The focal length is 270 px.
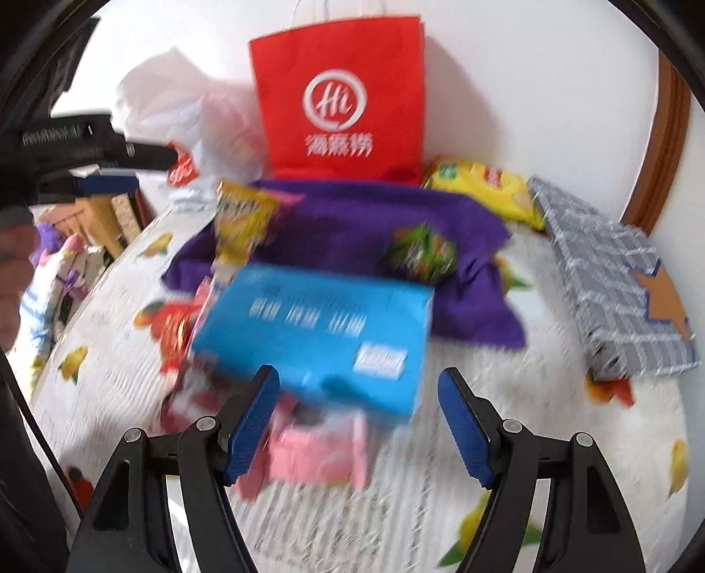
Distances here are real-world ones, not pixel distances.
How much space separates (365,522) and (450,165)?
43.1 centimetres

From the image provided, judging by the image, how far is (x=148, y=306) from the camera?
26.9 cm

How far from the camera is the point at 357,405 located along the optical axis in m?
0.142

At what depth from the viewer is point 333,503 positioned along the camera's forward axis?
5.53 inches

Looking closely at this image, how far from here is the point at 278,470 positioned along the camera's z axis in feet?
0.464

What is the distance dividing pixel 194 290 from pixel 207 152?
236 mm

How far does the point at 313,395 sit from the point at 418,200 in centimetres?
29.0

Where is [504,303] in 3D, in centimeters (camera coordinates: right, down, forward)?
(12.5, 0.3, 20.8)

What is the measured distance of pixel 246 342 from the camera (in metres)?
0.161

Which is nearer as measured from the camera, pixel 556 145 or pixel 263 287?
pixel 263 287

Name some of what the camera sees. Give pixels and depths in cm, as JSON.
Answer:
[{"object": "blue box", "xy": [317, 326], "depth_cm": 16.4}, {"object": "pink packet", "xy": [317, 454], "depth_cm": 14.2}]

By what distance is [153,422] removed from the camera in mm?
171

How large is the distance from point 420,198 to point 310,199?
159mm

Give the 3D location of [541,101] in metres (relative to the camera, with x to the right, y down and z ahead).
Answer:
(0.289, -0.312, 0.265)

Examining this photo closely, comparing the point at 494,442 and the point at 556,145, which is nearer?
the point at 494,442

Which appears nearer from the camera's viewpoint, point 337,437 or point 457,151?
point 337,437

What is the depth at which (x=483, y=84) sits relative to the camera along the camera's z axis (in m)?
0.282

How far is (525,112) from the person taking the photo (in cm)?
29.1
